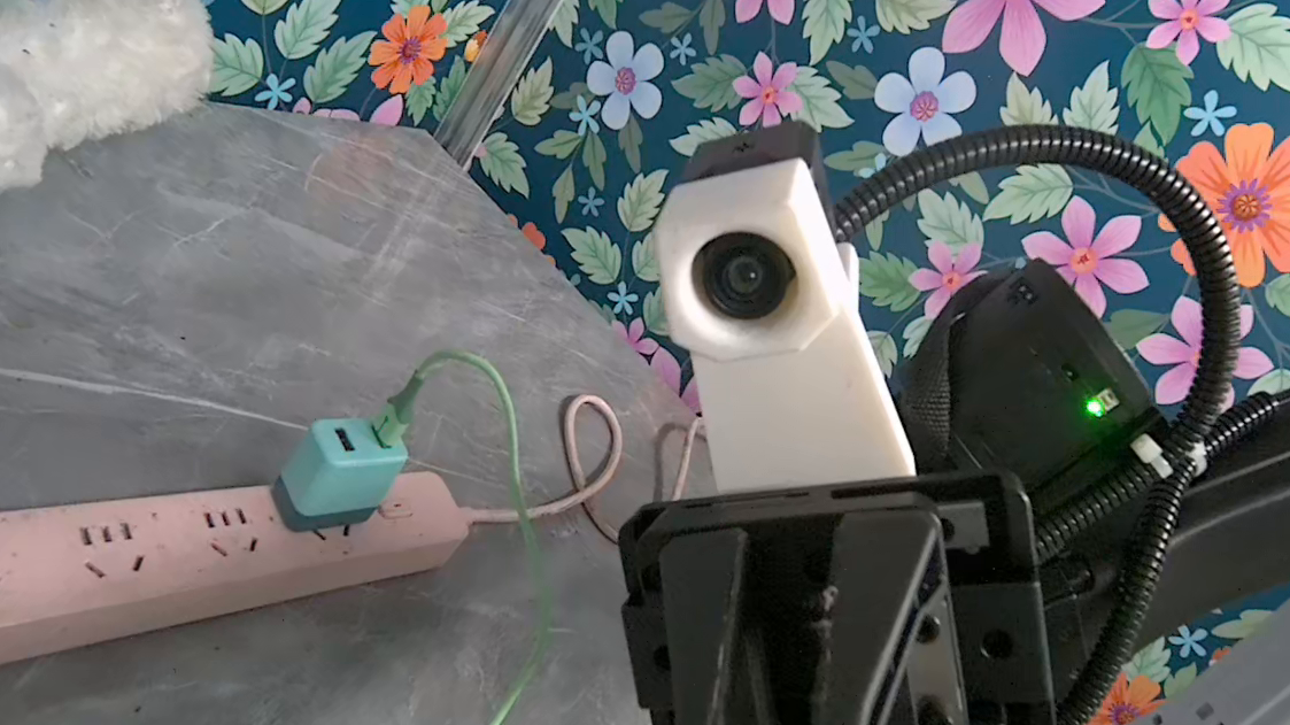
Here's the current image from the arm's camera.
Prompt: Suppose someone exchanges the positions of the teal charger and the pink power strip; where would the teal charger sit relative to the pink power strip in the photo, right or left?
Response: left

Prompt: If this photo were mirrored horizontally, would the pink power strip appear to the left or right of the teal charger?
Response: right

